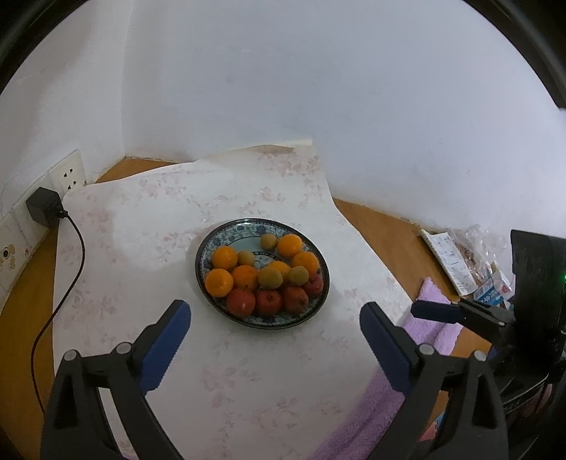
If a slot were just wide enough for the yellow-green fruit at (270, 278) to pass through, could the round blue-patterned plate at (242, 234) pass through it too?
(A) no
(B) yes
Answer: A
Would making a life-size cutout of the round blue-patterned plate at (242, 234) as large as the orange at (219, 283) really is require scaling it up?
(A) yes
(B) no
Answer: B
